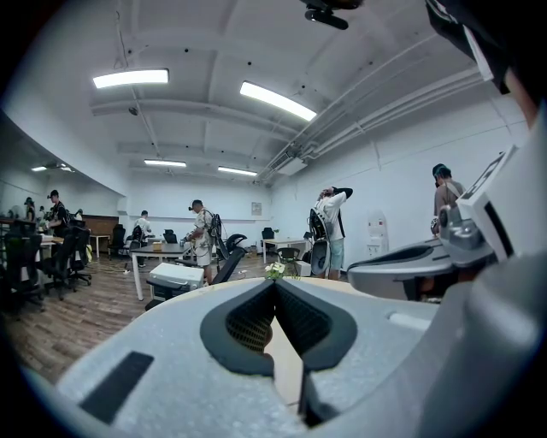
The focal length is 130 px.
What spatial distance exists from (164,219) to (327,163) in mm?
5604

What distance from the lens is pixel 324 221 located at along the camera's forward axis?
1.65 metres

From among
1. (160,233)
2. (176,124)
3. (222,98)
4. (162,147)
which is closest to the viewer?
(222,98)

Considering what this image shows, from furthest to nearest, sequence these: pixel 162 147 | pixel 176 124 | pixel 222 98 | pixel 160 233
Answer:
pixel 160 233
pixel 162 147
pixel 176 124
pixel 222 98

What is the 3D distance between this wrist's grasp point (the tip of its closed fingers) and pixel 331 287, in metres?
0.65

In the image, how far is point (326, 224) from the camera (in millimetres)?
1648

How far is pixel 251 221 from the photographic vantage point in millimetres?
5428

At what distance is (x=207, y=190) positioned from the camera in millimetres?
4586

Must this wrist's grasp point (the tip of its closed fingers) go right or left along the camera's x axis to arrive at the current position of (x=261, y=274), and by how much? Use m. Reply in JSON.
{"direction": "left", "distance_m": 0.320}

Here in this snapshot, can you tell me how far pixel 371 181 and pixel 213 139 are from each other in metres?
4.02

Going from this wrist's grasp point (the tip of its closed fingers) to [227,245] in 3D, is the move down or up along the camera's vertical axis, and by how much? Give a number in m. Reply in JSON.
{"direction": "down", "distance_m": 0.173}

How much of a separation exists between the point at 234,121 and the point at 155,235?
4.51 meters

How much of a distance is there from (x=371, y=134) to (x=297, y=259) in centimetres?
328.7

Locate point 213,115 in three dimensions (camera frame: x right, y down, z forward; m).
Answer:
(-1.274, -2.105, 2.161)

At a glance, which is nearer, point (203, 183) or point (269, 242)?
point (269, 242)

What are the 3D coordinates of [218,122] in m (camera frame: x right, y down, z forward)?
(-1.207, -2.011, 2.327)

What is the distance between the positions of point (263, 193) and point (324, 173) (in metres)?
3.12

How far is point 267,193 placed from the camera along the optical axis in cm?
589.2

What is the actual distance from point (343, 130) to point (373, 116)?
2.606 ft

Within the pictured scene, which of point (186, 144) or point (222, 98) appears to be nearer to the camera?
point (222, 98)

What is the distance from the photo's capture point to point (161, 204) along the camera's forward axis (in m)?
3.75

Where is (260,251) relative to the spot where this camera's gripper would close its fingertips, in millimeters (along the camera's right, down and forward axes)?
(-591, 1508, 5230)

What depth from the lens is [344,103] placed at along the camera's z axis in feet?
6.58

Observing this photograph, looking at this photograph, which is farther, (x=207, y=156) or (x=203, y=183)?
(x=203, y=183)

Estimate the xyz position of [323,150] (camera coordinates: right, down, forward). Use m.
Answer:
(1.176, -1.549, 2.772)

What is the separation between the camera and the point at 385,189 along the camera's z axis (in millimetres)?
1917

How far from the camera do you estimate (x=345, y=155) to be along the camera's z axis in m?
2.67
